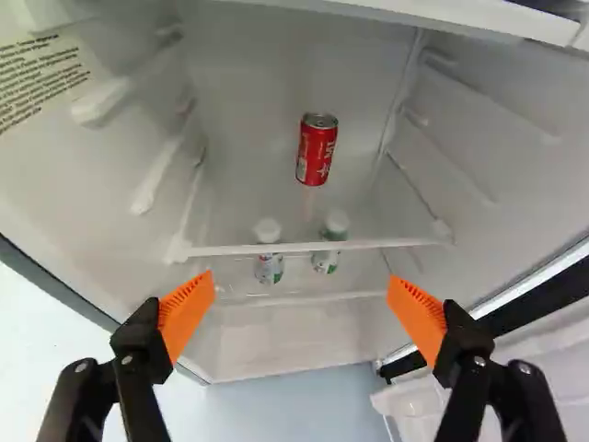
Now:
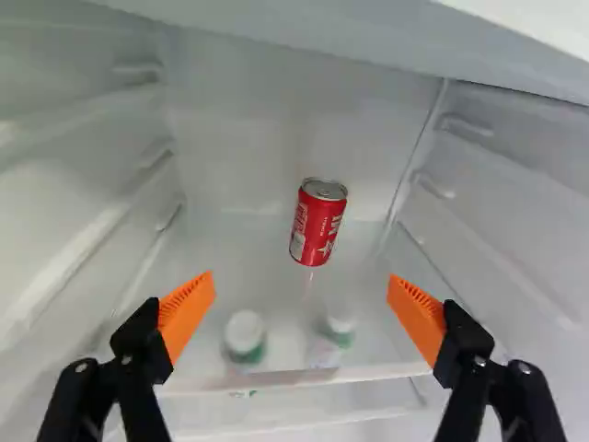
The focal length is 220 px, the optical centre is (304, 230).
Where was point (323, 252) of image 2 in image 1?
[321, 173]
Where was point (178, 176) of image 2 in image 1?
[200, 121]
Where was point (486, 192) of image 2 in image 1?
[450, 116]
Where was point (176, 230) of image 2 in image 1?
[205, 167]
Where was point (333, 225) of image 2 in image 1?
[328, 149]
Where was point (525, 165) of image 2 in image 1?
[476, 89]
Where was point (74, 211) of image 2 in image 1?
[154, 140]
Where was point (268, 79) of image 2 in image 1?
[268, 26]
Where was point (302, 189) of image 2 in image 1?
[303, 122]
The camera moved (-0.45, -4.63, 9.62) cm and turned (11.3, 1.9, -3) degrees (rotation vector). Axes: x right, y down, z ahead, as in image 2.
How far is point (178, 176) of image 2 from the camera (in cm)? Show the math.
In image 1: (200, 121)
Lens distortion: small
Corrected for the turn = (200, 121) rotated by (-11.3, -1.9, 3) degrees = (204, 165)
Shift in x = 204 - 178 = 26 px
Pixels from centre = 204 - 304 = -100 px
Depth = (focal length * move right - pixels from centre * move ahead) / shift = (220 * (-0.45) - (-100) * 9.62) / 26 = (-99 - (-962)) / 26 = 863 / 26 = 33.2 cm
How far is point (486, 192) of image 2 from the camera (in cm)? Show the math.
In image 1: (450, 116)
Lens distortion: small
Corrected for the turn = (450, 116) rotated by (-11.3, -1.9, 3) degrees = (434, 175)
Shift in x = 434 - 486 = -52 px
Pixels from centre = 434 - 304 = 130 px
Depth = (focal length * move right - pixels from centre * move ahead) / shift = (220 * (-0.45) - 130 * 9.62) / (-52) = (-99 - 1250.6) / (-52) = -1349.6 / (-52) = 26.0 cm
